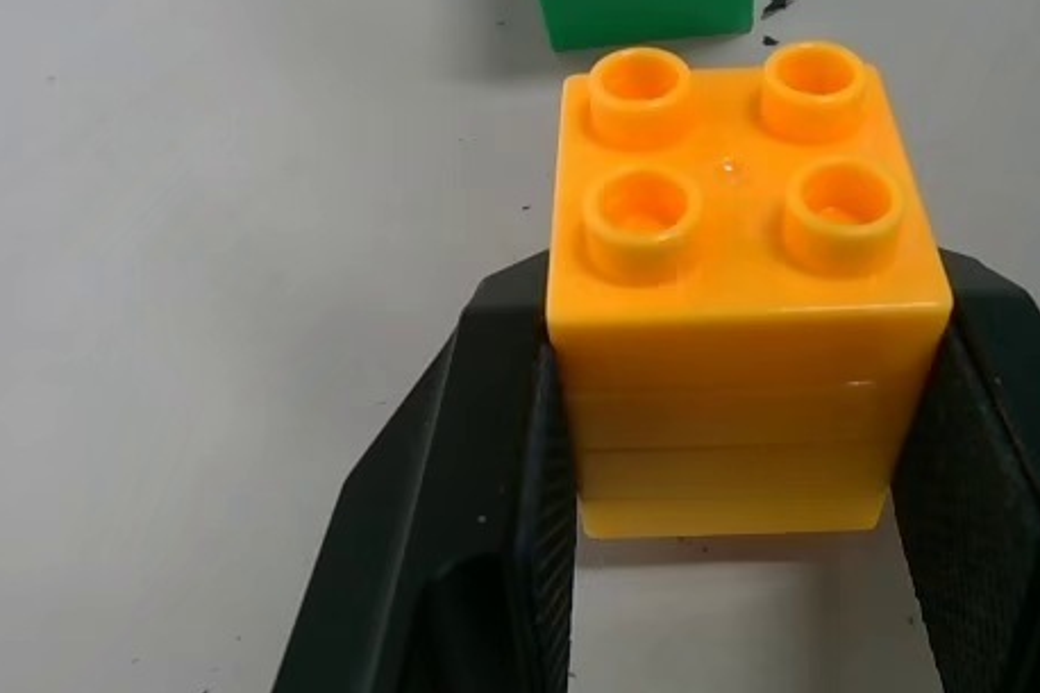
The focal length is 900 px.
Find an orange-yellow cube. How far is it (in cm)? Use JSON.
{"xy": [743, 280], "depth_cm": 7.0}
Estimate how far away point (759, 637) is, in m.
0.09
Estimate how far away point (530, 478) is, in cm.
6.1
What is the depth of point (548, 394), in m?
0.07
